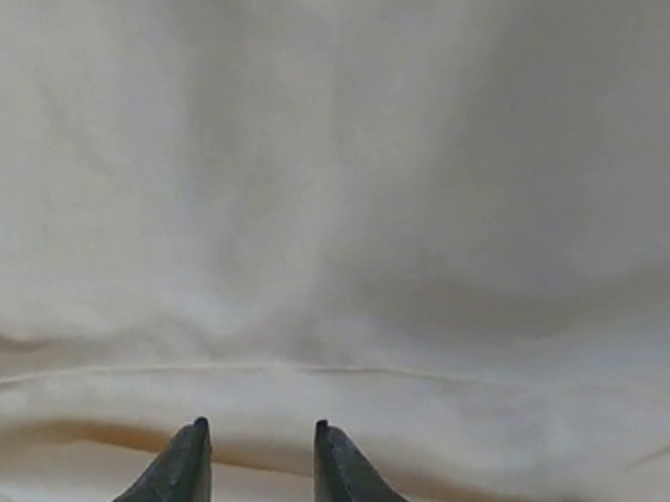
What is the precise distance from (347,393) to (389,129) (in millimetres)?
63

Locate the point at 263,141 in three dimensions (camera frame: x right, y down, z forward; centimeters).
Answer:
(-1.5, -2.3, 16.6)

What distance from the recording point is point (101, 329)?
0.188 metres

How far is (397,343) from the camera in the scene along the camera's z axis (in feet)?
0.593

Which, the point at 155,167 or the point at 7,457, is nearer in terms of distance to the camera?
the point at 155,167

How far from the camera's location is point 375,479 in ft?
0.374

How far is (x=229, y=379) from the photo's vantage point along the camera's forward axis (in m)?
0.188

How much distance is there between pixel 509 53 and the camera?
0.526ft

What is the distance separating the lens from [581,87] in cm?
16.2

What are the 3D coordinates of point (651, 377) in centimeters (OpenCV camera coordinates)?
(7.2, 2.9, 18.1)

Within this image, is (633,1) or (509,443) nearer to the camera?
(633,1)

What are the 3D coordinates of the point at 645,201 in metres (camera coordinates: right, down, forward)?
(0.064, -0.010, 0.170)

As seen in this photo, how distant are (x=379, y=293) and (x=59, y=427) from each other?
9.1 cm

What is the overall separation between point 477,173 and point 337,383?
2.30 inches

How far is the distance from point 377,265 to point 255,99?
0.044m

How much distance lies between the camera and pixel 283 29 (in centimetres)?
15.7

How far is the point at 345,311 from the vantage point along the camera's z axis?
180 mm

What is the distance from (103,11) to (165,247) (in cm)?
5.2

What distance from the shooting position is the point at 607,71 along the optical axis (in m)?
0.160

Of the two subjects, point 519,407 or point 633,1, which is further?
point 519,407

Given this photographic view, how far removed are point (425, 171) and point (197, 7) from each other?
56 mm
